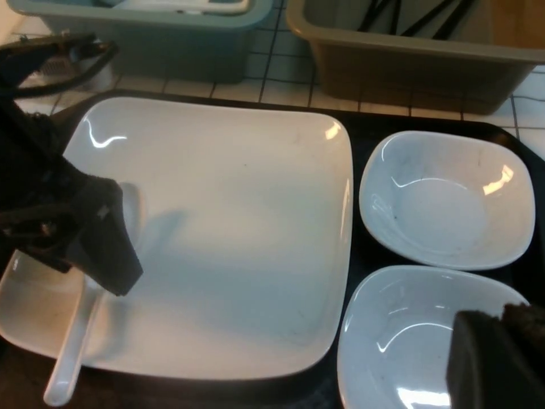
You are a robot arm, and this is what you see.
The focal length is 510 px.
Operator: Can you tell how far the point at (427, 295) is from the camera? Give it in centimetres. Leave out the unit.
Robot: 36.4
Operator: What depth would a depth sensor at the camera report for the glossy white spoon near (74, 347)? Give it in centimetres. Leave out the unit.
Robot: 35.6
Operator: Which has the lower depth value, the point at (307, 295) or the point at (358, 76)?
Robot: point at (307, 295)
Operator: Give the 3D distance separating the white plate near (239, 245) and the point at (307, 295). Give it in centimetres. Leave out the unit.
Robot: 6.9
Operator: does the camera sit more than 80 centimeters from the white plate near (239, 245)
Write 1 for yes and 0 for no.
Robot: 0
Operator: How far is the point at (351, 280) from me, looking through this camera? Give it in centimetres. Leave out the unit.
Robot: 38.4
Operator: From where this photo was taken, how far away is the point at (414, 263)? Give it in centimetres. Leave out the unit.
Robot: 38.8
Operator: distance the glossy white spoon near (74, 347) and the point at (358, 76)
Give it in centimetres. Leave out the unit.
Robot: 31.7
